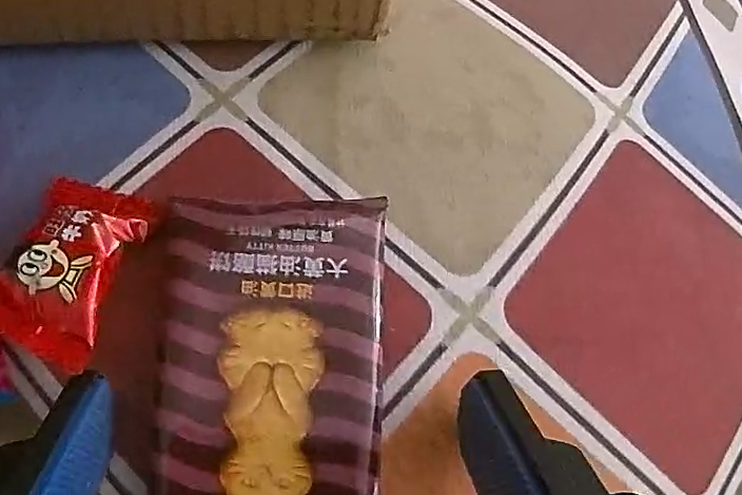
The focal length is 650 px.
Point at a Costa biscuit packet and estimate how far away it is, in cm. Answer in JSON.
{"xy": [264, 484], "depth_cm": 10.7}
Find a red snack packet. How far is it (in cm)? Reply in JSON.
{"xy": [46, 294], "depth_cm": 11.5}
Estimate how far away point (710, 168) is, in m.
0.153
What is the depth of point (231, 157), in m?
0.149
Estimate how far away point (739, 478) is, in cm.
11.5
